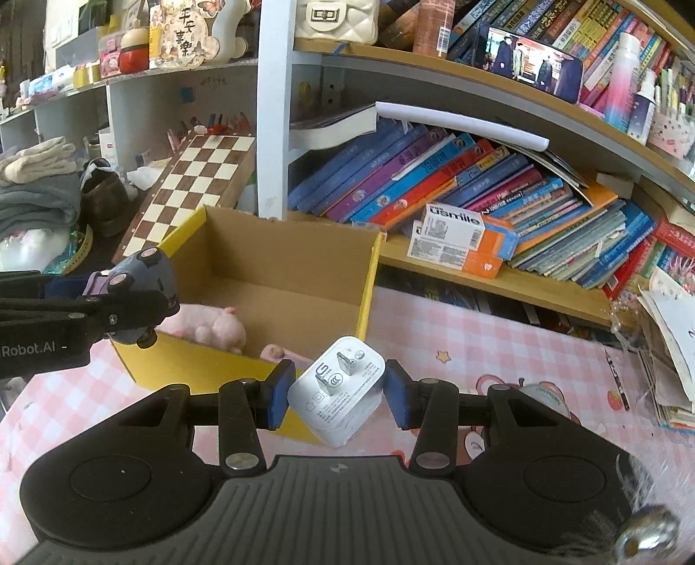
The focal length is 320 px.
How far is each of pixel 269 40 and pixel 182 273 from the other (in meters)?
0.309

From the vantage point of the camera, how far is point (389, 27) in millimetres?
320

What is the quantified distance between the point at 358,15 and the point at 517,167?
0.304 meters

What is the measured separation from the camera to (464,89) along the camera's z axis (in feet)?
1.274

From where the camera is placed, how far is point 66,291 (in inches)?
5.60

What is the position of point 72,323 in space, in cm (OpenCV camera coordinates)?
(-9.4, 1.2, 8.6)

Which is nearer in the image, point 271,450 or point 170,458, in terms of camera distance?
point 170,458

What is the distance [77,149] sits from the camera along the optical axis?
678mm

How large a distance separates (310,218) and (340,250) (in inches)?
6.61

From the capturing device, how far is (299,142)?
423mm

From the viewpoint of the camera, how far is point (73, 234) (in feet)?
1.242

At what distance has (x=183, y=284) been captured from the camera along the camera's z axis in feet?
1.230

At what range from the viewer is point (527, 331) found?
0.435m

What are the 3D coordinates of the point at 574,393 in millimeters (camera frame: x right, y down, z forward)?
(332, 145, 346)

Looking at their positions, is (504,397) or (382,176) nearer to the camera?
(504,397)

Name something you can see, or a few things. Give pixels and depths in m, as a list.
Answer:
- phone (532,63): 0.282 m
- white-and-orange carton (463,241): 0.436 m

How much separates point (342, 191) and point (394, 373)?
42.5cm

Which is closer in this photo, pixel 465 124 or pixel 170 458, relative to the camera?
pixel 170 458
